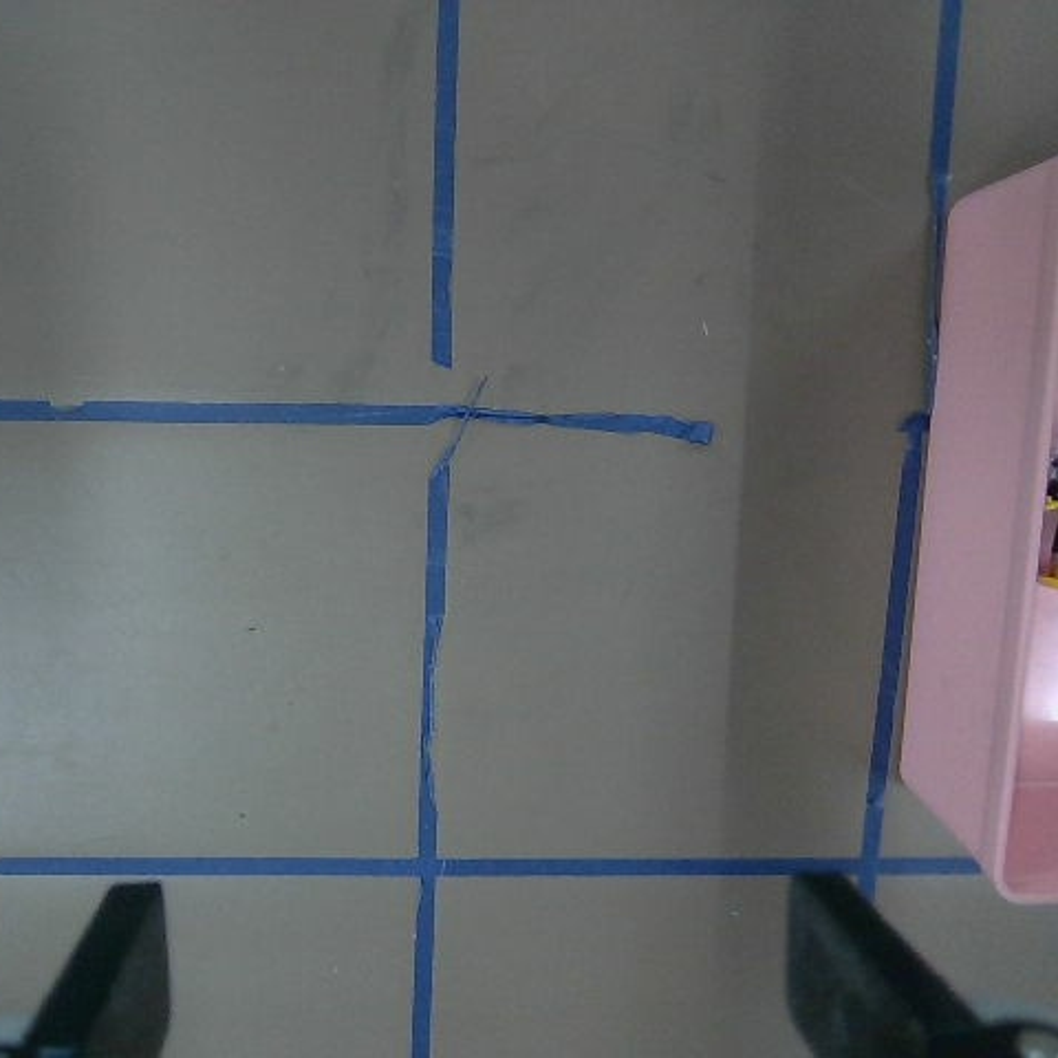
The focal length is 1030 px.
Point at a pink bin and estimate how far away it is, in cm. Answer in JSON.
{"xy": [999, 704], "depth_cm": 44.0}
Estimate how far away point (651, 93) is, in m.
0.48
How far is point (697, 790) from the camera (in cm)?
53.9
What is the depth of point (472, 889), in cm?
54.5
